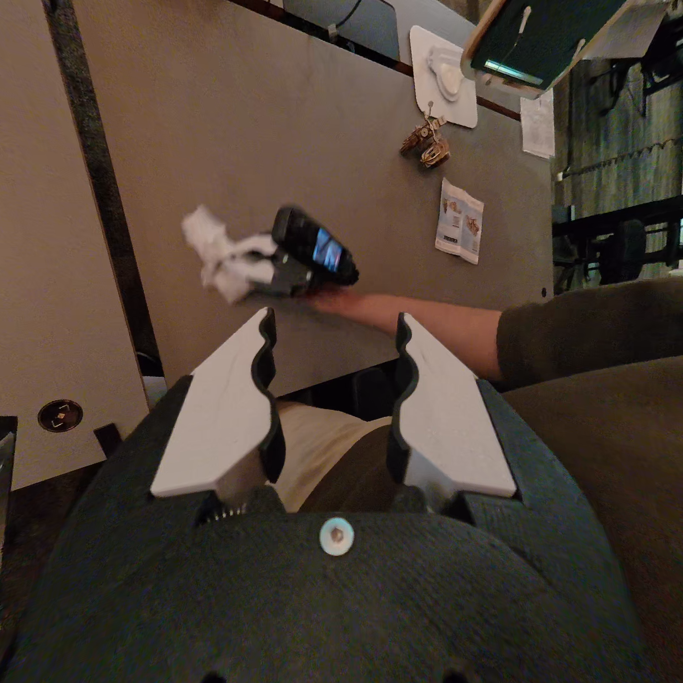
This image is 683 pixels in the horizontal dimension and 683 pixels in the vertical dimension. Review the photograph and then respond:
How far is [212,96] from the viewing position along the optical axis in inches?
15.67

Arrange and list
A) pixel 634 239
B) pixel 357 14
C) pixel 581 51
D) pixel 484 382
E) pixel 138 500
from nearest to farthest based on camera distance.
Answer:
1. pixel 138 500
2. pixel 484 382
3. pixel 357 14
4. pixel 581 51
5. pixel 634 239

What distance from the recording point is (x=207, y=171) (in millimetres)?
400

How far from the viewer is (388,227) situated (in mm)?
587

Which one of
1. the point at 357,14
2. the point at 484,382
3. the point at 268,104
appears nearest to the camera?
the point at 484,382

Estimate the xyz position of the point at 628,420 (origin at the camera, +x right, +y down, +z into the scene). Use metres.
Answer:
(0.185, 0.051, 0.185)

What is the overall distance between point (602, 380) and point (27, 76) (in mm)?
594

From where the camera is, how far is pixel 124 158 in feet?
1.15

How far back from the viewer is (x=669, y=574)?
127mm

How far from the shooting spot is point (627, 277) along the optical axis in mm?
2049

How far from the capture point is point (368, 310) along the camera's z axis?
404mm

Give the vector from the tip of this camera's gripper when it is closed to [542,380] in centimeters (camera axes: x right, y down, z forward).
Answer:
(21.4, 5.6, 15.3)

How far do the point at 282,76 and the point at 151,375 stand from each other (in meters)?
0.50

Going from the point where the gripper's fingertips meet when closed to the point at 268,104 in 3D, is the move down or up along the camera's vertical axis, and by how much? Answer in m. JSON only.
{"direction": "up", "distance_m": 0.351}

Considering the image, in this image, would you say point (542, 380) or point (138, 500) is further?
point (542, 380)

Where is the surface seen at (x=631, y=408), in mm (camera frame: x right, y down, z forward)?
(194, 45, 191)

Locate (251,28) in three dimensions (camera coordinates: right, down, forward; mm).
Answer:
(-133, -461, 422)

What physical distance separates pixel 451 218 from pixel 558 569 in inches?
30.06

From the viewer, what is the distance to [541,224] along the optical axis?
956 mm

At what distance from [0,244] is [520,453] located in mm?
446

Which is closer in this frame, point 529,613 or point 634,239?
point 529,613

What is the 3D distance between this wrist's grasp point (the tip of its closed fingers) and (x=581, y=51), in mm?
833

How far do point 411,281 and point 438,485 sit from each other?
0.60m

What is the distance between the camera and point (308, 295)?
41.4cm

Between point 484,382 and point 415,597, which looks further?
point 484,382

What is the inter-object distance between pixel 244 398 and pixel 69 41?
511mm

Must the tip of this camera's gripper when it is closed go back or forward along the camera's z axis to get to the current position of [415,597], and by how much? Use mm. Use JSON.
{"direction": "back", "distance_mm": 109}
